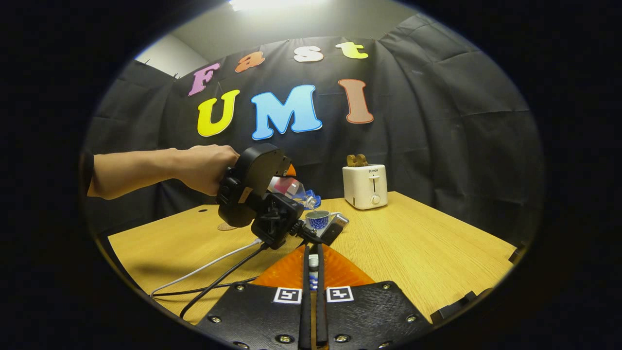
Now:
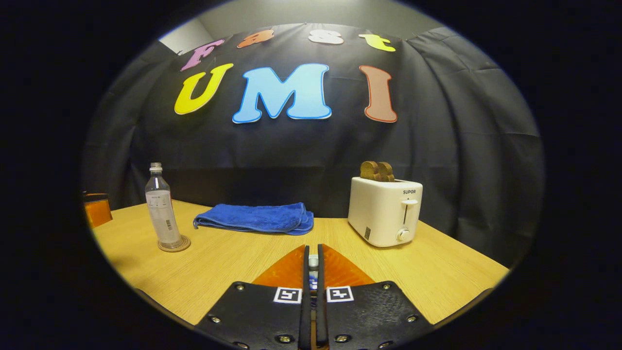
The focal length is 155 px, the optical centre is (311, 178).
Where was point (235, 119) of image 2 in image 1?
[254, 137]
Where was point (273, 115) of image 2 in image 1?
[282, 131]
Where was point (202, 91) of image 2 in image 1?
[220, 115]
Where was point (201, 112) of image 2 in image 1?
[224, 133]
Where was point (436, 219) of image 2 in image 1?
[417, 192]
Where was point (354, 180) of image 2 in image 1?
[343, 169]
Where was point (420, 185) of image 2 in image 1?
[382, 166]
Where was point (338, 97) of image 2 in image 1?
[326, 110]
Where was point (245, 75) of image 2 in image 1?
[252, 100]
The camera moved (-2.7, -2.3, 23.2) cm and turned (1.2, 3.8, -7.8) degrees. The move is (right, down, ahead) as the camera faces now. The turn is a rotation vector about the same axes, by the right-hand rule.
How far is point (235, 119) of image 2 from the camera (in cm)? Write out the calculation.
Same point in image 1: (254, 137)
Lens distortion: too large to triangulate
Depth by eye ≈ 47.7 cm
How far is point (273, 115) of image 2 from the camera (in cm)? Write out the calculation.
Same point in image 1: (282, 131)
Lens distortion: too large to triangulate
Depth by eye ≈ 48.5 cm
